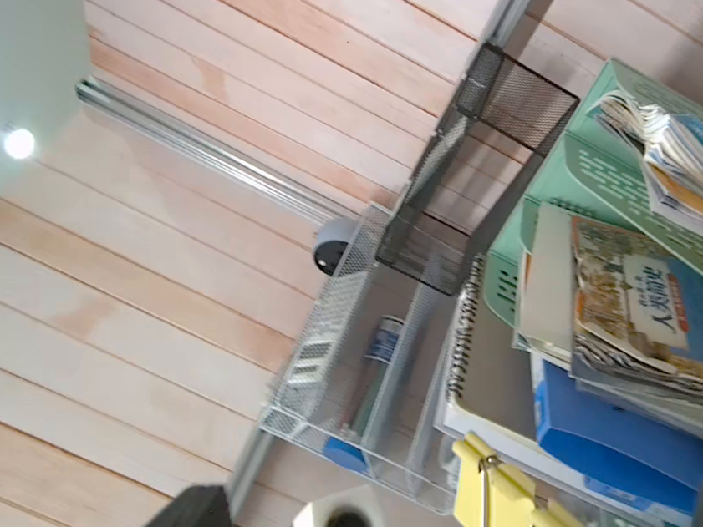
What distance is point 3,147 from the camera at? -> 94.9 centimetres
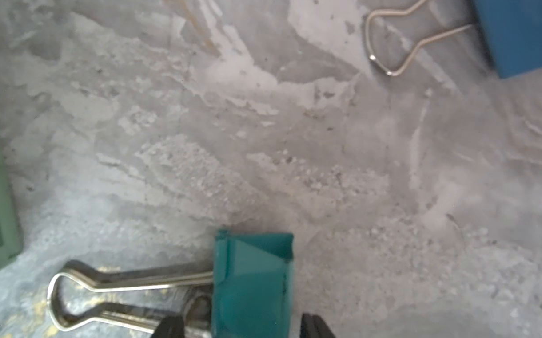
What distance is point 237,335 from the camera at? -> 9.4 centimetres
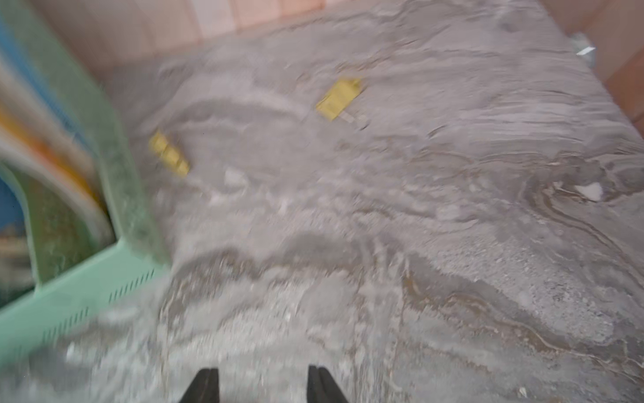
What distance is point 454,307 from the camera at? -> 30.0 centimetres
